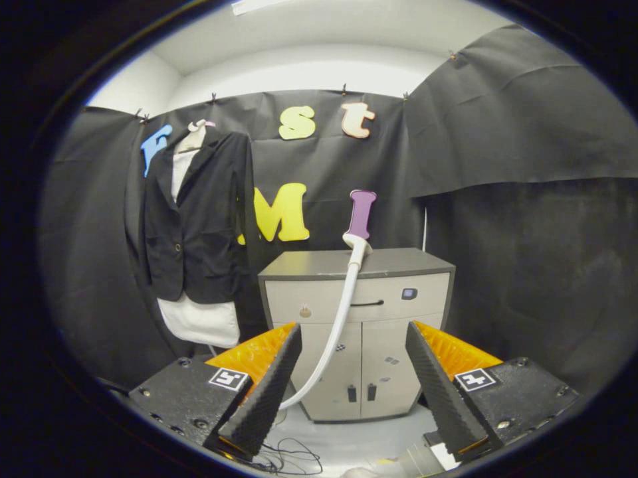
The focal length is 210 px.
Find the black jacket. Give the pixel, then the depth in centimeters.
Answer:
(196, 218), 57.3 centimeters

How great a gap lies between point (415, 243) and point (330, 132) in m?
0.81

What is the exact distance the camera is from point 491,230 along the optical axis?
53.7 centimetres

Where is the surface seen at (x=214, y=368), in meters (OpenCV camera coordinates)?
(-0.055, 0.069, 0.074)

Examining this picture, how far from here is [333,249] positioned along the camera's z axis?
1061mm

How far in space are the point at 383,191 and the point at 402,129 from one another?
436 mm

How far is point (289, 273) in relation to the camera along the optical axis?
538 mm

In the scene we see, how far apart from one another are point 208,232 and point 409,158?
0.98 m

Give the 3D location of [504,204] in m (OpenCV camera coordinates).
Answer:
(0.558, -0.128, 0.463)

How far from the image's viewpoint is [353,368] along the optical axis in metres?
0.58

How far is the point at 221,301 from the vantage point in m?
0.57

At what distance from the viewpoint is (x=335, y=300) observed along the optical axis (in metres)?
0.52

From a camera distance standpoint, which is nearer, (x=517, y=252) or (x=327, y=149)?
(x=517, y=252)

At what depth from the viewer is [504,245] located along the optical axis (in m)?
0.48

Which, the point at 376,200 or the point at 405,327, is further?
the point at 376,200

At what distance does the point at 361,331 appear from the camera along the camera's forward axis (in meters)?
0.55

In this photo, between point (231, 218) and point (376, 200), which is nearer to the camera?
point (231, 218)

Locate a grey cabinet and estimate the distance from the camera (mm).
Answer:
[359,332], 551 mm

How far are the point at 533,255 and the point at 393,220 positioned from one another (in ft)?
2.40

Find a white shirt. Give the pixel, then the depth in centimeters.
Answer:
(200, 322), 55.4 centimeters
